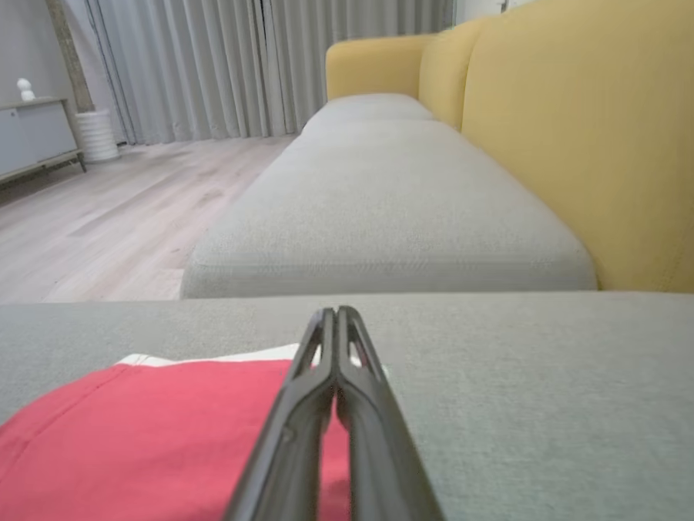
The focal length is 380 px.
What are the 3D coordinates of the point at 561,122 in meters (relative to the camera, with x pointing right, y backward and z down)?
(0.345, -0.637, -0.222)

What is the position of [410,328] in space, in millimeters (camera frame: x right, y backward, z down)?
(47, -282, 51)

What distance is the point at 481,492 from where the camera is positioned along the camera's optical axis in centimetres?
16.0

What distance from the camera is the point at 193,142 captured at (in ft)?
11.26

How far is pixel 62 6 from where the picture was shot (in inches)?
103.56

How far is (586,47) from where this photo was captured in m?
0.58

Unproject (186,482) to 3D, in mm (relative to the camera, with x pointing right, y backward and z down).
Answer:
(-55, -123, 77)

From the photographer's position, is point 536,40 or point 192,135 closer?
point 536,40

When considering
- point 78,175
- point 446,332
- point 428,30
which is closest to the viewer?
point 446,332

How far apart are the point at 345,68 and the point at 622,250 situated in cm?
234.3

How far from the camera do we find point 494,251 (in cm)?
46.9

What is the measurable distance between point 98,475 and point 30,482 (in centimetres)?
2.4

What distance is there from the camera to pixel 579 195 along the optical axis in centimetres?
56.4

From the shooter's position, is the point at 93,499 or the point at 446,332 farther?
the point at 446,332

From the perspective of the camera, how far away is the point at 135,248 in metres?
1.38

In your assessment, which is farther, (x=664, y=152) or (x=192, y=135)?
(x=192, y=135)

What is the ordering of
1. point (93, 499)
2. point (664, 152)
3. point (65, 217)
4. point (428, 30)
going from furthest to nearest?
point (428, 30), point (65, 217), point (664, 152), point (93, 499)

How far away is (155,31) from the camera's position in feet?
10.33

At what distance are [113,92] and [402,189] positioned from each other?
3729 mm

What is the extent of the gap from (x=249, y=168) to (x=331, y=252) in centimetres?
206.1

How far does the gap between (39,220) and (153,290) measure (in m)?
1.11

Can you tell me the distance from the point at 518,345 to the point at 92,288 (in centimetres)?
125.2

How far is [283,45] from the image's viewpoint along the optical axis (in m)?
3.16
